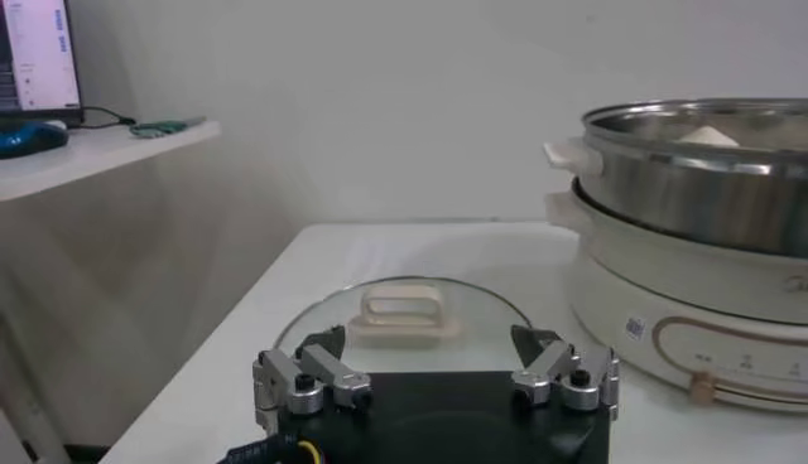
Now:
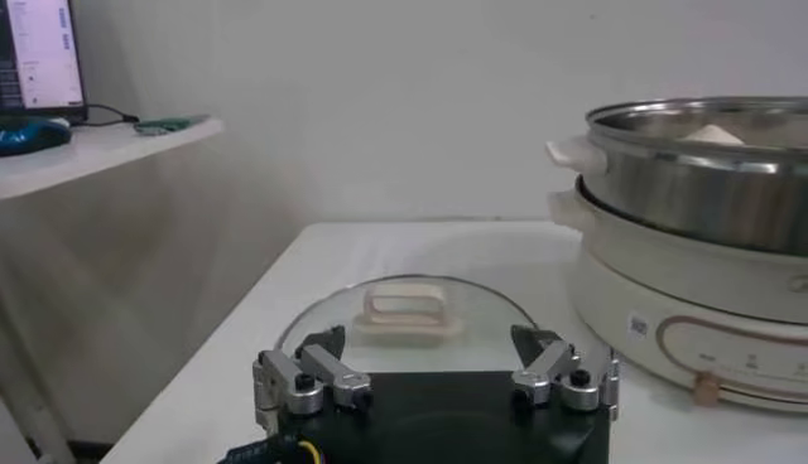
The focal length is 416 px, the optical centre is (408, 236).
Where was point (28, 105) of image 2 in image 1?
[24, 107]
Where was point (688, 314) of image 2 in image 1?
[684, 315]
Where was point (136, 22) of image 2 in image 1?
[133, 24]
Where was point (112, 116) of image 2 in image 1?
[109, 118]
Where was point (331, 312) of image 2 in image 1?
[328, 313]
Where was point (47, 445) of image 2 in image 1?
[43, 448]
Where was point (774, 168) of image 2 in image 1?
[768, 169]
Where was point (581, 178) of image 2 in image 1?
[577, 180]
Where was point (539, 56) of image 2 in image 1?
[536, 57]
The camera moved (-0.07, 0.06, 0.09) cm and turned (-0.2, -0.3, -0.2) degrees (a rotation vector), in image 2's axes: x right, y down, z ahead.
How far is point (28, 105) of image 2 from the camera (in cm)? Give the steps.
Match in image 1: (24, 107)
Lens distortion: small
Corrected for the turn = (24, 107) rotated by (0.2, 0.3, 0.2) degrees = (28, 105)
Parallax in x = 28 - 28 = 0 px, too small to triangulate
Depth by eye ≈ 67.6 cm
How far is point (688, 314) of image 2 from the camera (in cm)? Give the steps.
Match in image 1: (684, 315)
Lens distortion: small
Corrected for the turn = (684, 315) rotated by (0.2, 0.3, 0.2) degrees = (687, 315)
Parallax in x = 687 - 688 = -1 px, too small to triangulate
Depth by eye ≈ 33.4 cm
